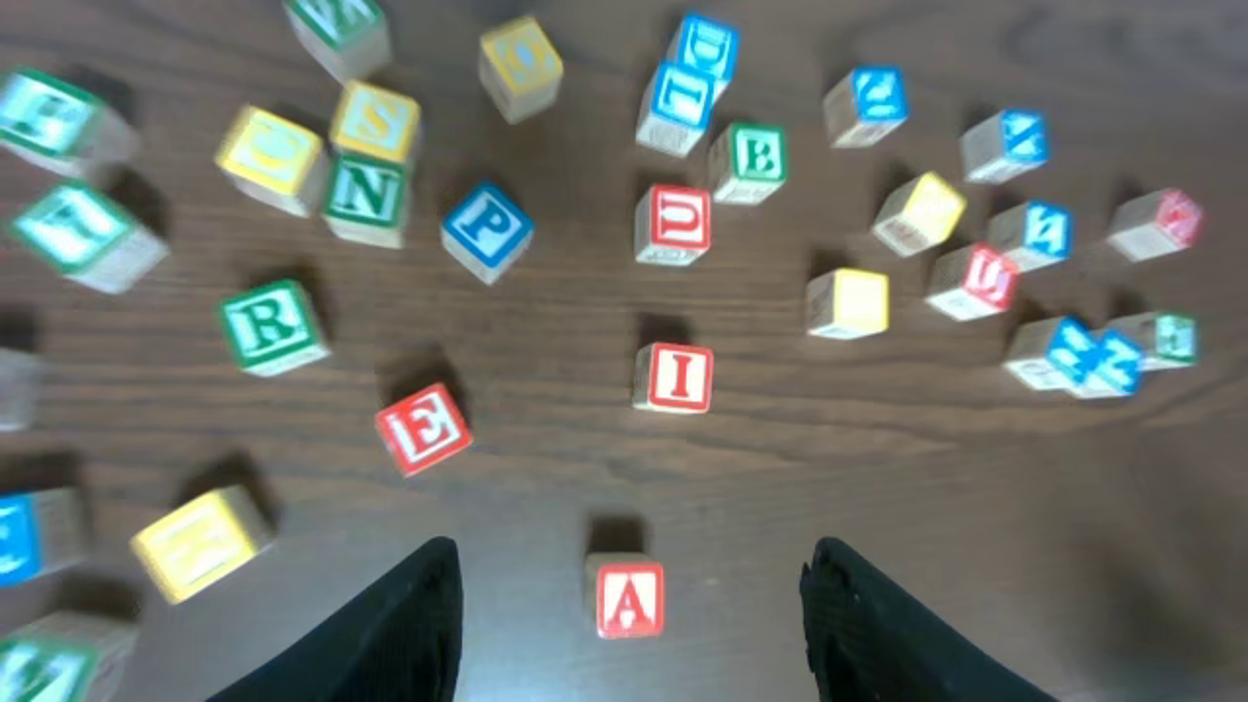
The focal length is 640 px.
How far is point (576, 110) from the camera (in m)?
0.330
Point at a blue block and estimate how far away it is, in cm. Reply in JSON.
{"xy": [20, 527], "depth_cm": 22.3}
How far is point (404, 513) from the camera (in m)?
0.284
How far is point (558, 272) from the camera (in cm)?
31.6
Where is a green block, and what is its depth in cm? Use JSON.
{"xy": [49, 110], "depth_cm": 24.1}
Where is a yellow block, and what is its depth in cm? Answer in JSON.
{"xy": [270, 149], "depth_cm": 26.0}
